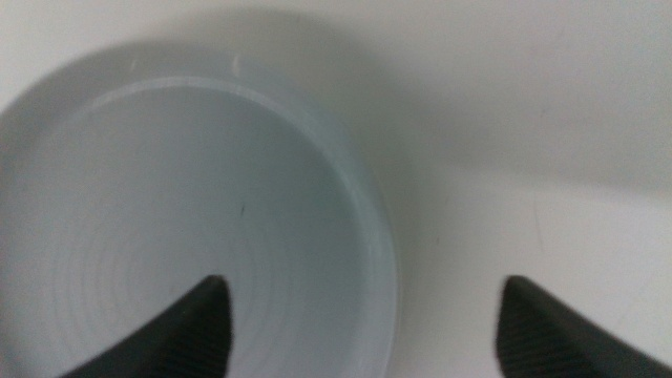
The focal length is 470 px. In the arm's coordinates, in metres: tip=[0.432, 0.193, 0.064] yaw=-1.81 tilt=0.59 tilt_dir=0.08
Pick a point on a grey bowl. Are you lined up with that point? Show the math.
Grey bowl: at (180, 219)
Spot straight below the gripper: (381, 311)
Error right in the picture ≈ -0.077 m
Error up in the picture ≈ 0.034 m
Picture right, in the arm's axes = (cos(yaw), sin(yaw)) = (cos(-1.81), sin(-1.81)) = (-0.237, -0.972)
Picture up, in the arm's axes = (-sin(yaw), cos(yaw)) = (0.972, -0.237)
Move = error right × picture right + error up × picture up = -0.077 × (-0.237, -0.972) + 0.034 × (0.972, -0.237) = (0.051, 0.067) m
Target = tip + move = (0.432, 0.193) + (0.051, 0.067) = (0.483, 0.260) m
Length of the move = √(0.051² + 0.067²) = 0.084 m
Lined up (within 0.02 m)? 0.084 ≥ 0.02, so no
